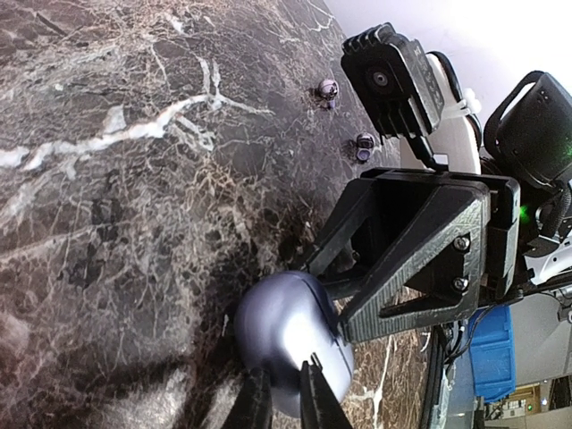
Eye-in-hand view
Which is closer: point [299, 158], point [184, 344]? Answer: point [184, 344]
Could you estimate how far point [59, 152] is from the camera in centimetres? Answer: approx. 7.6 centimetres
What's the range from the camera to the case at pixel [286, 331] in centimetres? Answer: approx. 9.6 centimetres
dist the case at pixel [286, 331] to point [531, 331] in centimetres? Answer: approx. 119.0 centimetres
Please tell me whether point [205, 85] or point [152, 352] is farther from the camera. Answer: point [205, 85]
